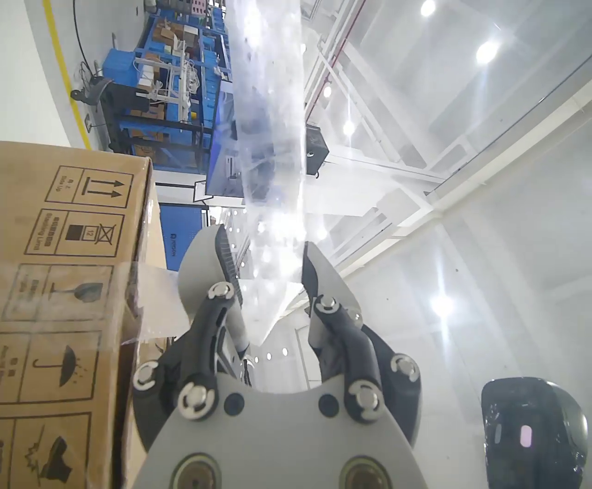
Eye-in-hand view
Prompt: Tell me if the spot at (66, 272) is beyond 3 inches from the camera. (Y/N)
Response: Y

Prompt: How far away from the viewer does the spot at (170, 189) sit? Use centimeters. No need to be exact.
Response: 337 centimeters

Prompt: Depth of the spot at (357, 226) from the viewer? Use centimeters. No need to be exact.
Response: 545 centimeters

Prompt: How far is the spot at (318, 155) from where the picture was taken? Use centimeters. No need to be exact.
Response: 357 centimeters

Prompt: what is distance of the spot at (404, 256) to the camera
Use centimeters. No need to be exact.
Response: 537 centimeters

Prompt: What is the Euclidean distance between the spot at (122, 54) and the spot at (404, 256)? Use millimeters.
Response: 6104 millimeters

